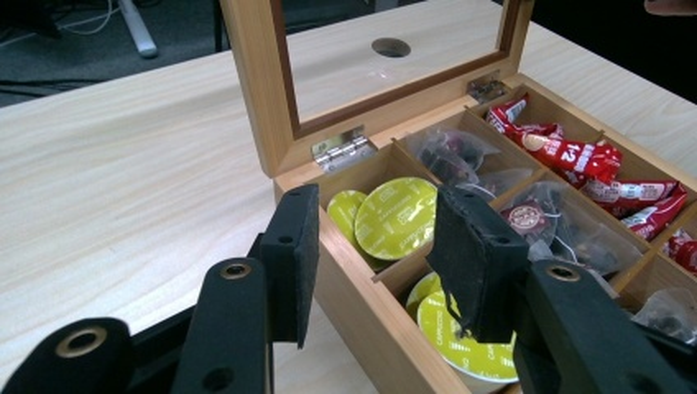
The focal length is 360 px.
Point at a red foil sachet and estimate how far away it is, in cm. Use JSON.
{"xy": [650, 220], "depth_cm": 21.3}
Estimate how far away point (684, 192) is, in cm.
22.2
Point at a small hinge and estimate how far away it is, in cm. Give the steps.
Location: (347, 148)
Edges: (337, 137), (349, 164)
Span in pixels = sqrt((349 - 337)^2 + (164 - 137)^2) = 30 px
Real span: about 1.8 cm
Depth = focal length * real span / span in pixels = 360 * 1.8 / 30 = 21.6 cm
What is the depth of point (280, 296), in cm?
7.8
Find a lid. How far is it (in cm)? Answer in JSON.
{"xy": [373, 69], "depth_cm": 41.4}
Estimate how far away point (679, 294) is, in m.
0.185
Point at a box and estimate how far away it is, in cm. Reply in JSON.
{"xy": [321, 117], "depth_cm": 20.8}
